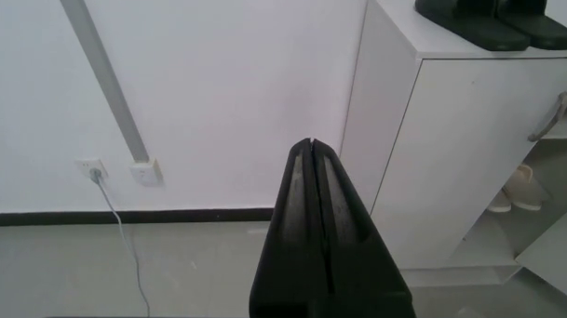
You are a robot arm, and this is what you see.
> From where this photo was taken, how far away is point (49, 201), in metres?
Somewhere near 0.881 metres.
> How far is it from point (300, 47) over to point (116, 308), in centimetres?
Looks like 81.7 centimetres.
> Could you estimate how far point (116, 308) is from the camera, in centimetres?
About 81.3 centimetres from the camera.
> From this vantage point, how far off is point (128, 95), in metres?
Close to 0.669 metres.
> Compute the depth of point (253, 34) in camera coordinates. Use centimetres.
That's 60.1 centimetres.
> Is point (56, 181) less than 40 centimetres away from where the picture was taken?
Nope.
